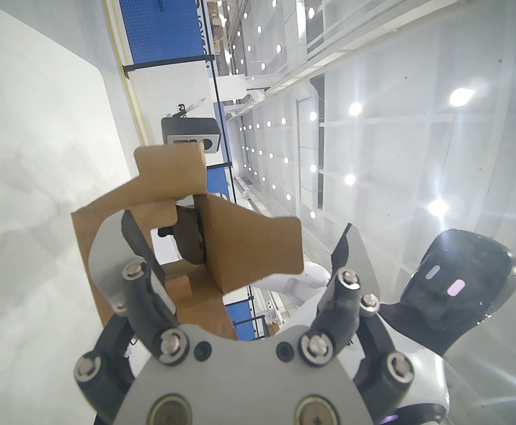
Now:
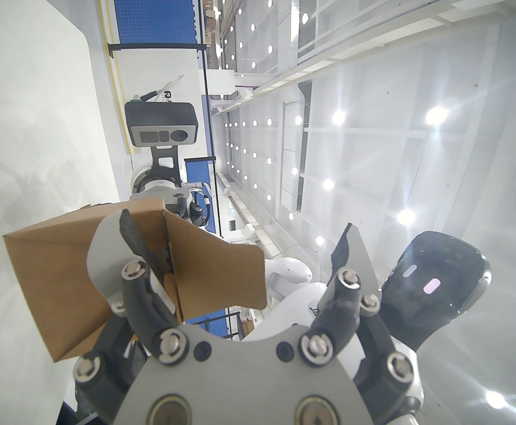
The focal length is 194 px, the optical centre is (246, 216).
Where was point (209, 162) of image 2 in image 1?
[225, 168]
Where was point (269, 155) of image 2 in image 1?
[285, 155]
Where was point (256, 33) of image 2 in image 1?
[264, 34]
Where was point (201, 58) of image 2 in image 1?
[210, 67]
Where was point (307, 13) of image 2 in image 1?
[313, 8]
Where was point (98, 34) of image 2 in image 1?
[113, 57]
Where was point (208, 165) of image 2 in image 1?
[224, 171]
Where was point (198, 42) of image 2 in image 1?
[207, 52]
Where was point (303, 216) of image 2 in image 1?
[325, 214]
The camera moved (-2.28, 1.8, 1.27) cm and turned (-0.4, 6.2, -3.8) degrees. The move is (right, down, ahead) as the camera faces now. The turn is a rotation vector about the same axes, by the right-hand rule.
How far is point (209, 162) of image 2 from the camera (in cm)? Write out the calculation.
Match in image 1: (225, 168)
Lens distortion: small
Without the rotation = (225, 168) rotated by (0.4, -6.2, 3.8) degrees = (207, 164)
Parallax in x = 207 - 209 = -2 px, too small to triangulate
Depth ≈ 297.6 cm
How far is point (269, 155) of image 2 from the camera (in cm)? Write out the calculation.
Match in image 1: (285, 155)
Lens distortion: small
Without the rotation = (285, 155) rotated by (0.4, -6.2, 3.8) degrees = (268, 157)
Parallax in y = 157 - 155 = 2 px, too small to triangulate
Depth ≈ 664.3 cm
